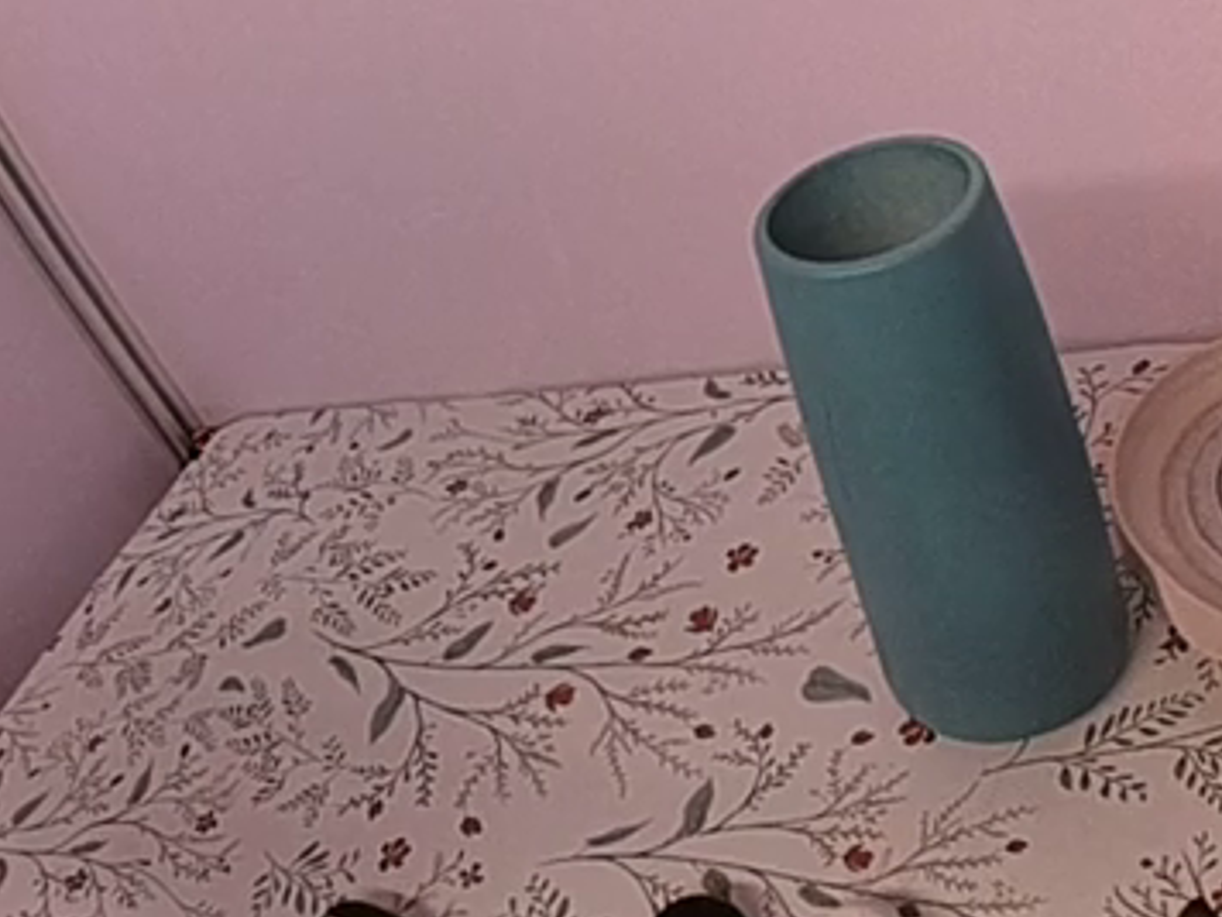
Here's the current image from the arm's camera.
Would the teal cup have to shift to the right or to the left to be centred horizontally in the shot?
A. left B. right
A. left
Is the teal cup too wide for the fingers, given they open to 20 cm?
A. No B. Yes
A. No
